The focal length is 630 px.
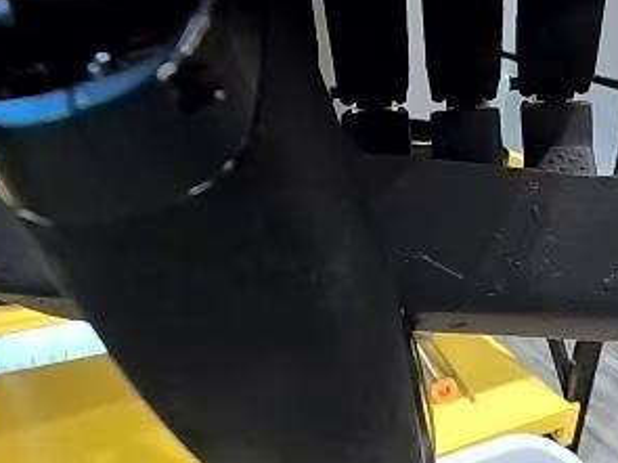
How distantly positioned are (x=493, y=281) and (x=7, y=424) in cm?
93.2

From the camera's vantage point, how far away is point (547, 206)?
0.08 metres

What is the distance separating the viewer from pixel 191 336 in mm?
65

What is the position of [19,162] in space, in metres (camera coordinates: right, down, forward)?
(-0.024, -0.006, 0.058)

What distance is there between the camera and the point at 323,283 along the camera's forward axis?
0.208 feet

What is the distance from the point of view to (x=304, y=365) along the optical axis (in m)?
0.07

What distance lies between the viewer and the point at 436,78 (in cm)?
12.3

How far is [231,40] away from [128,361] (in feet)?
0.11

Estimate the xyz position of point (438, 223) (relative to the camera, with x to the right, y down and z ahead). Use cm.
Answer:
(1.6, -0.1, 7.5)

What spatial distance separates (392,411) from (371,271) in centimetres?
1.7

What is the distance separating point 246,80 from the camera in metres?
0.06

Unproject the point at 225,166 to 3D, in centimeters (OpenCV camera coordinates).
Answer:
(-0.7, -0.6, 5.8)

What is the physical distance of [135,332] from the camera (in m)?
0.07

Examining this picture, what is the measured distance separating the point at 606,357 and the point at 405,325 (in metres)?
1.64

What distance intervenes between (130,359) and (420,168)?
3.8cm

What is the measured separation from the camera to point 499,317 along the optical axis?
0.246 feet

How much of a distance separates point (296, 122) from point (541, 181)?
34mm

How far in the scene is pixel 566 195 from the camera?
0.08 meters
